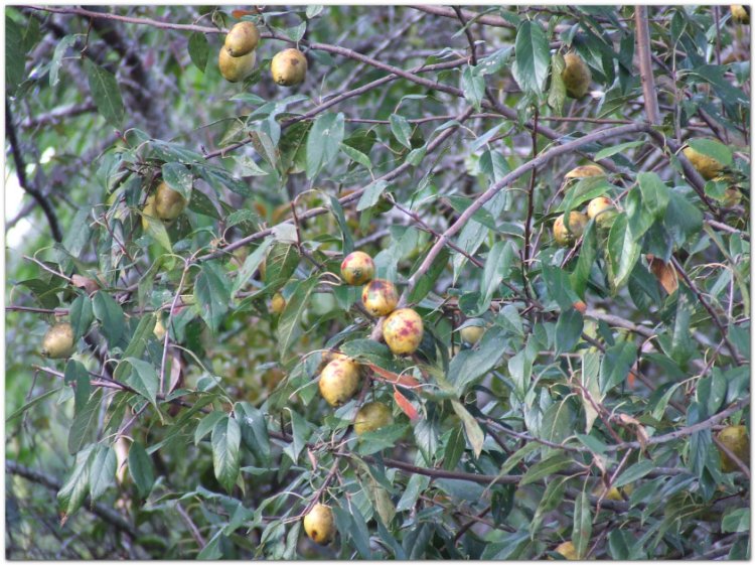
4.6 centimetres of clearance, enough for the fruit with red spot at pixel x=403, y=331? Answer yes or no.
Answer: Yes.
Set the gripper width for the green fruit at pixel x=576, y=76: how wide is it?
Answer: Roughly 2.7 centimetres.
Let's figure out how wide the ripe fruit at pixel x=339, y=381 is.
Answer: Roughly 3.6 centimetres.
The green fruit at pixel x=576, y=76 length?
Answer: Roughly 4.1 centimetres.
How far is the green fruit at pixel x=576, y=76 from the ripe fruit at pixel x=339, y=381?
Answer: Roughly 41.1 centimetres.
Is the green fruit at pixel x=576, y=76 farther from the camera than the fruit with red spot at pixel x=403, y=331, or is it the other way around?
Answer: The green fruit.
Say the depth of the ripe fruit at pixel x=339, y=381.
Answer: Roughly 98.5 centimetres.
